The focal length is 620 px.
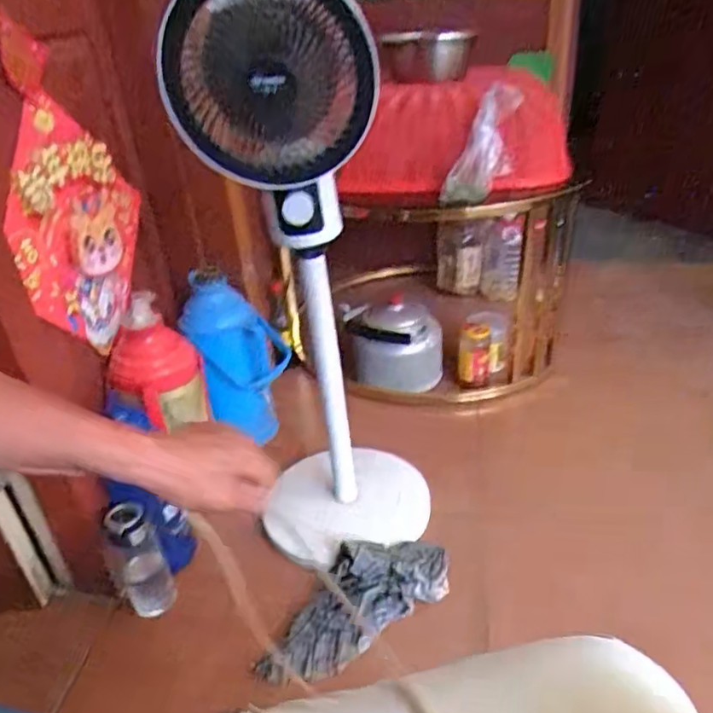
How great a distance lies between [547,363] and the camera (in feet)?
4.780

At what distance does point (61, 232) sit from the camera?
0.965m

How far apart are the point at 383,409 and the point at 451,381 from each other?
0.182 meters

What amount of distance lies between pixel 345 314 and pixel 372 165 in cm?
35.9

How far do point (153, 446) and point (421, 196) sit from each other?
82.5 centimetres

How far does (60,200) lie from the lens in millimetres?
957

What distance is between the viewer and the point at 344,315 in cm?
140.0

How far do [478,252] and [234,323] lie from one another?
90.1 centimetres

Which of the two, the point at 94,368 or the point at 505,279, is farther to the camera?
the point at 505,279

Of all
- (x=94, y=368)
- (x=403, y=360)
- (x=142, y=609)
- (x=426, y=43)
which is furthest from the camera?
(x=403, y=360)

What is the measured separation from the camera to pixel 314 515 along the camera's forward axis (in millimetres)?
1099

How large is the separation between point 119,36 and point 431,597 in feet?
3.382

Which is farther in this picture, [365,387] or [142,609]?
[365,387]

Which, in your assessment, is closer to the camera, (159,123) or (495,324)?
(159,123)

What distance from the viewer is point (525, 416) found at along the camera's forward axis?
1.416 m

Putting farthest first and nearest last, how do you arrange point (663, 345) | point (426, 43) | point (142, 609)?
point (663, 345)
point (426, 43)
point (142, 609)

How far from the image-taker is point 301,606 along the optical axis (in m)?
0.941

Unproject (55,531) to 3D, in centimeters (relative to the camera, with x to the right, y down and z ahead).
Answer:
(-44.2, 25.9, 91.9)

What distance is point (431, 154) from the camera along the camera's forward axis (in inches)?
44.20

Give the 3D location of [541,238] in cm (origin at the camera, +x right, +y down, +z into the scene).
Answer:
(50.9, -32.1, 170.6)

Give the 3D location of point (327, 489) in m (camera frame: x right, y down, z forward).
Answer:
(-0.053, 0.253, 1.159)

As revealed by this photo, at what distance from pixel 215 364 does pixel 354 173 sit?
0.432 m

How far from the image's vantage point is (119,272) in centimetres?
111.5
